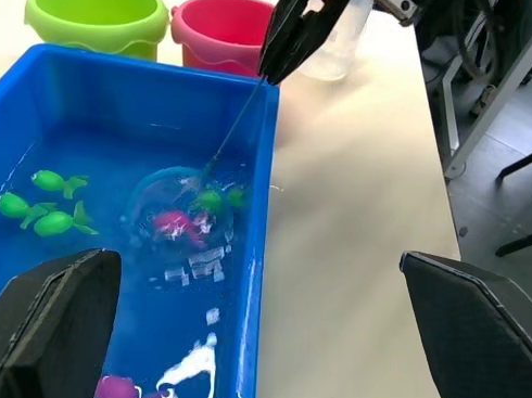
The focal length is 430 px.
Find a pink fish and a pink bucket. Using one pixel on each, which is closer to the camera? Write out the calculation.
Pink fish: pixel (172, 223), depth ≈ 27.4 cm
Pink bucket: pixel (218, 28), depth ≈ 40.1 cm
Compare the depths: 27.4 < 40.1
Closer to the camera: pink fish
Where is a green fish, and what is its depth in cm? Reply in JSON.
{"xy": [47, 180], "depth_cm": 27.7}
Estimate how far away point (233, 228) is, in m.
0.283
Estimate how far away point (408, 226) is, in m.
0.348
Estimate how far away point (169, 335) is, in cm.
23.1
